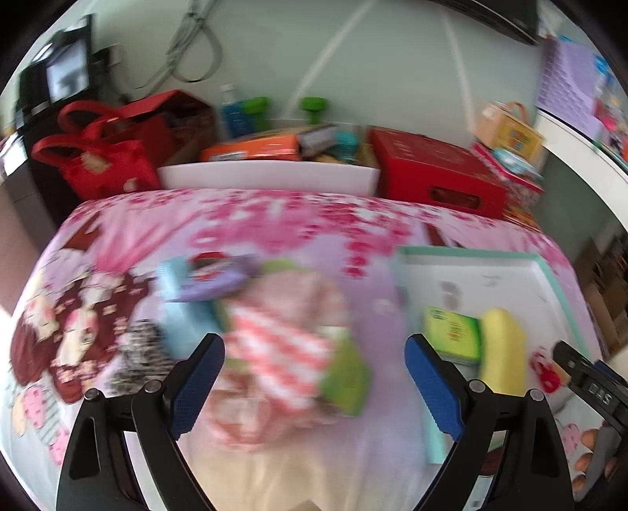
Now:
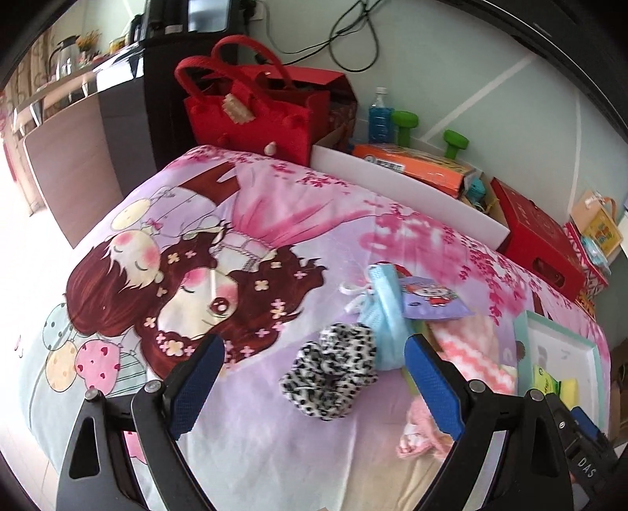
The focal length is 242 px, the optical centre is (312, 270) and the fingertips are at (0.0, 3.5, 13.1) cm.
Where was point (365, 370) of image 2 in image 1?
[146, 360]
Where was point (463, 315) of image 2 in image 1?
[234, 283]
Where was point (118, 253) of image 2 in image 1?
[30, 317]
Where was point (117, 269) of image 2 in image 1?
[31, 330]
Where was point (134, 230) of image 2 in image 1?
[36, 296]
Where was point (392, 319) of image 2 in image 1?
[179, 307]
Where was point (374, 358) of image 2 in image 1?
[156, 347]
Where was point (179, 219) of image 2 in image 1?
[62, 276]
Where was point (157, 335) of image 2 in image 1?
[56, 371]
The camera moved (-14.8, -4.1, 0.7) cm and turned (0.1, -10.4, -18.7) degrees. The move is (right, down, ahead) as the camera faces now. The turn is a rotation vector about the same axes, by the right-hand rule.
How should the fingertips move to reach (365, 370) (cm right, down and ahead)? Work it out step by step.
In image 1: (146, 360)
Lens distortion: too large to triangulate
Estimated depth: about 16.1 cm
Right of the camera: about 3.8 cm
Down from the camera: about 7.2 cm
Offset = (right, down, depth) - fingertips = (3.8, 7.2, 16.1) - (0.0, 3.5, 13.1) = (3.8, 3.7, 3.0) cm
Between the fingers? no
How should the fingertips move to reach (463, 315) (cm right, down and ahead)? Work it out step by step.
In image 1: (234, 283)
Lens distortion: too large to triangulate
Estimated depth: about 16.7 cm
Right of the camera: about 12.3 cm
Down from the camera: about 3.7 cm
Offset = (right, down, depth) - fingertips = (12.3, 3.7, 16.7) - (0.0, 3.5, 13.1) = (12.3, 0.2, 3.6) cm
Between the fingers? no
